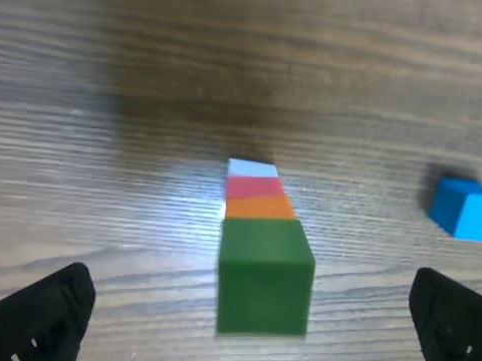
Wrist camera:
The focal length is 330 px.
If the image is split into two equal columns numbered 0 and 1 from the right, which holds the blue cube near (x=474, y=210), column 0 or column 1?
column 0
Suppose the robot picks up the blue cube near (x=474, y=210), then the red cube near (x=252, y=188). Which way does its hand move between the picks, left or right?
left
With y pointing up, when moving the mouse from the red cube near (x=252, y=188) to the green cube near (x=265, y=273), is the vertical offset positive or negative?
negative
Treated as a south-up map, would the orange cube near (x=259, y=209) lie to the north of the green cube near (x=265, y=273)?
no
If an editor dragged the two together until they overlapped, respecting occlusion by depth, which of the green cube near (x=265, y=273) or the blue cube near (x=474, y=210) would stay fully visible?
the green cube
